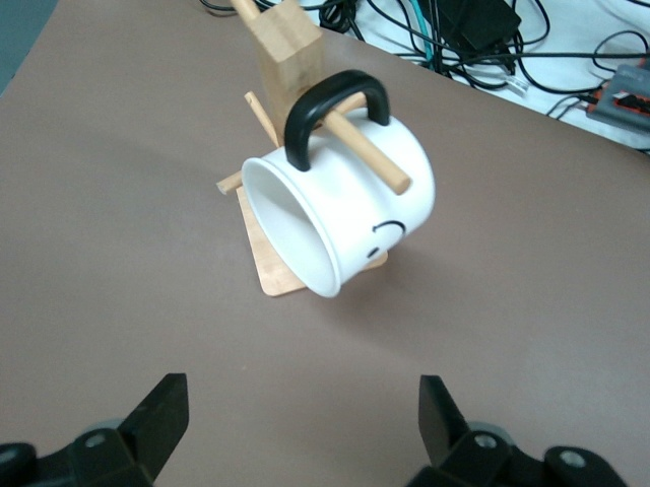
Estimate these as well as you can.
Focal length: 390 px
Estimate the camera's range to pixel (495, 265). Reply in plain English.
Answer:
Maybe 0.499 m.
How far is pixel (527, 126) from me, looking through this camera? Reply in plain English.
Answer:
0.534 m, roughly.
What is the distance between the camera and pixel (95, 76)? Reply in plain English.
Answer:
0.545 m from the camera.
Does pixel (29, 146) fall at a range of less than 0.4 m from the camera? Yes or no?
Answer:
No
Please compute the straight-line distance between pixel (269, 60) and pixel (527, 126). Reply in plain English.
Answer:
0.472 m
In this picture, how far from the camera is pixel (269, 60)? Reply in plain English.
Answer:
Depth: 0.178 m.
